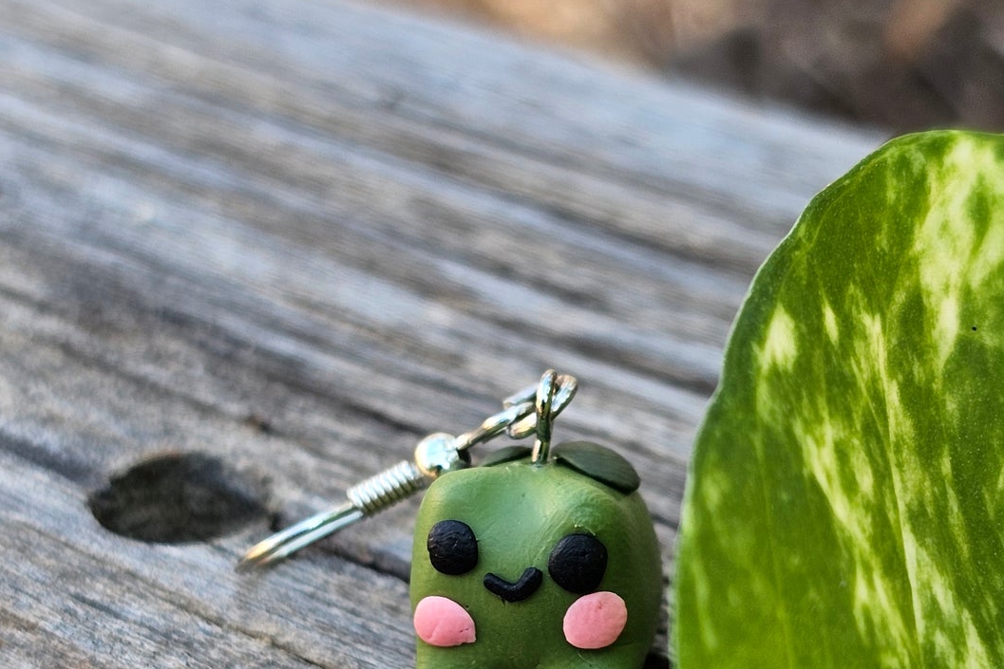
the knot hole in wood span = 1.1 cm
